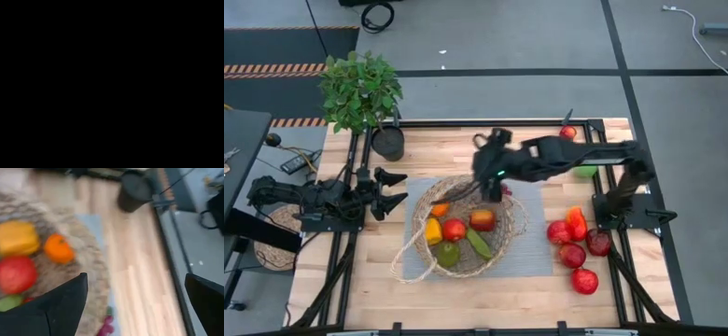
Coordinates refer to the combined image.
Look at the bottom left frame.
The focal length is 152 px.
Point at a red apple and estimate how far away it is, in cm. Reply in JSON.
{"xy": [16, 274], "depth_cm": 27.5}
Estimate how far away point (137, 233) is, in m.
0.52
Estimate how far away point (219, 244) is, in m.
2.17
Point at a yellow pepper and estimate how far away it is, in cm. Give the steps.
Position in the image: (16, 237)
Edges: (15, 220), (17, 255)
Size in pixels = sqrt((17 - 15)^2 + (255 - 220)^2) = 35 px
Real size: about 7.5 cm
Depth = focal length * real size / size in pixels = 152 * 7.5 / 35 = 32.6 cm
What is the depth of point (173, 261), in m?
0.52
